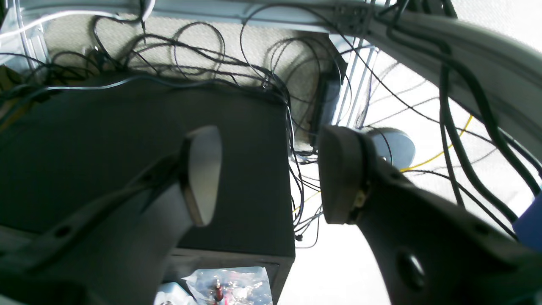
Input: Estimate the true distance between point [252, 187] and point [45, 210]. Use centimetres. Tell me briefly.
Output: The distance of point [252, 187] from point [45, 210] is about 24.0 cm.
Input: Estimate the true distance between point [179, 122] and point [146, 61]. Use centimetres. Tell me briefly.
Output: The distance of point [179, 122] from point [146, 61] is about 28.0 cm.
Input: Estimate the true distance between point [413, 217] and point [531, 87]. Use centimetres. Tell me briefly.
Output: The distance of point [413, 217] from point [531, 87] is about 21.1 cm.
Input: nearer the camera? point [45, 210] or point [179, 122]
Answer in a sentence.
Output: In this photo, of point [45, 210] and point [179, 122], the one closer to the camera is point [45, 210].
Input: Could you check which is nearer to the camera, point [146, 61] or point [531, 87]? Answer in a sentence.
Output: Of point [146, 61] and point [531, 87], the one in front from the camera's view is point [531, 87].
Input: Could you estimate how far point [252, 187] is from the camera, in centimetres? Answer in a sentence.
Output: The estimated depth of point [252, 187] from the camera is 32.1 cm.
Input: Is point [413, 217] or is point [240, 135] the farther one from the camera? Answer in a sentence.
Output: In terms of distance to the camera, between point [413, 217] and point [240, 135] the larger belongs to point [240, 135].
